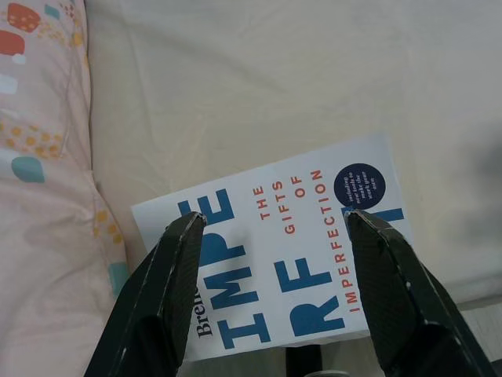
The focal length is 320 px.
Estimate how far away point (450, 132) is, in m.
0.28
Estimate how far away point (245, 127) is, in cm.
31.2
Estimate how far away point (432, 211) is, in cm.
26.3
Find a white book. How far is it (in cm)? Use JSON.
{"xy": [287, 260], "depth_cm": 25.2}
